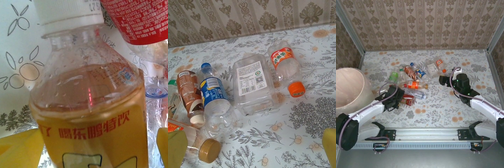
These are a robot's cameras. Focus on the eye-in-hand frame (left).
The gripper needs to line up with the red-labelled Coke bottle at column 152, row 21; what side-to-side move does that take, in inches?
Right: 1.1 inches

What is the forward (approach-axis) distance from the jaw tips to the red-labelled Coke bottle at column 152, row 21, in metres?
0.014 metres

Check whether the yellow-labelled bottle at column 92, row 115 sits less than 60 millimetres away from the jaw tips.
Yes

